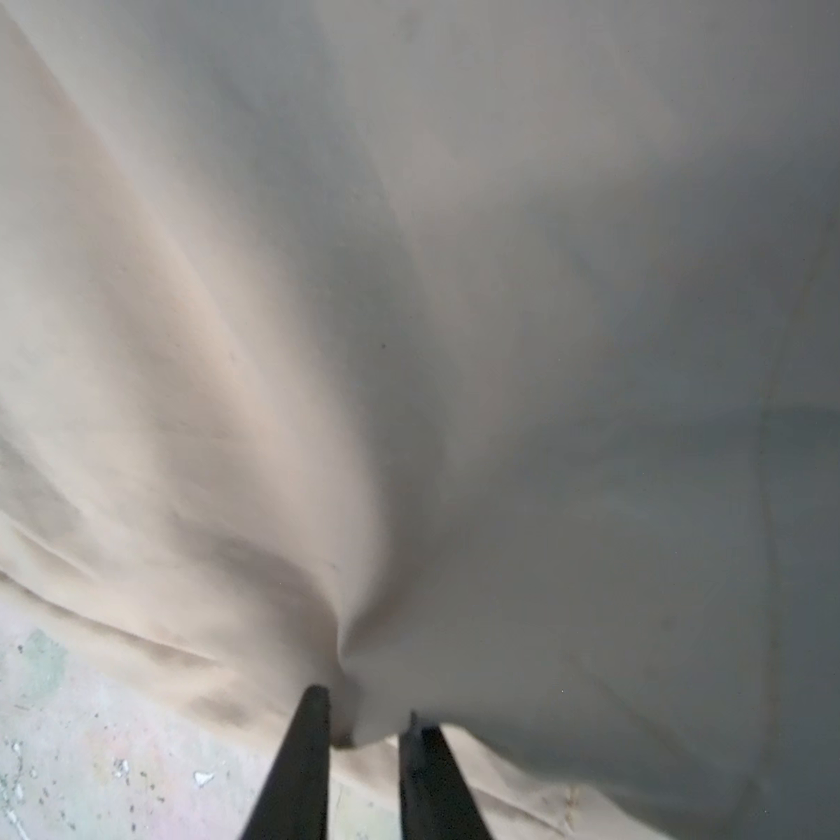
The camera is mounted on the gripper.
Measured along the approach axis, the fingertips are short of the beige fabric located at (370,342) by 4.5 centimeters.
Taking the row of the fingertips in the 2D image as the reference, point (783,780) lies below it.
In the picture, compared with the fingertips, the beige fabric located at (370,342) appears higher.
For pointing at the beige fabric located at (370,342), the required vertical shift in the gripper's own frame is up.
